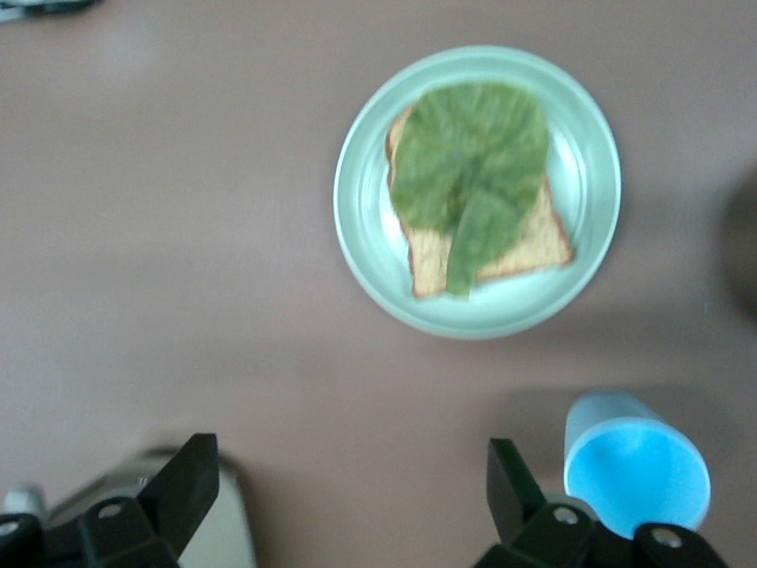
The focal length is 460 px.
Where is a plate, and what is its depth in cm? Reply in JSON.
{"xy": [500, 308], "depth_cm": 34.1}
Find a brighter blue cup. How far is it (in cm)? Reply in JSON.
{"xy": [632, 466], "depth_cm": 32.8}
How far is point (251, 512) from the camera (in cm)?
43.0
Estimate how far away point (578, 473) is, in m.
0.311
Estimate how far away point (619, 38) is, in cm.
30.9
